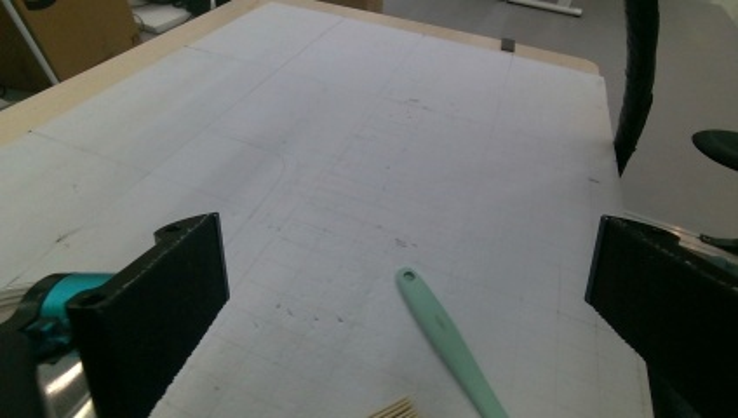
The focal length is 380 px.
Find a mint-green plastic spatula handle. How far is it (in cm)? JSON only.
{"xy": [444, 337], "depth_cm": 22.3}
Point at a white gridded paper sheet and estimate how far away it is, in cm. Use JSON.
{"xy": [348, 147], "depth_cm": 35.1}
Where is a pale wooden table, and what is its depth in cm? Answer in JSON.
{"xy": [54, 105], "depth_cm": 36.7}
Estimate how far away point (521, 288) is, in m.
0.257
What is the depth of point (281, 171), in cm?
32.1
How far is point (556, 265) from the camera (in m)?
0.272
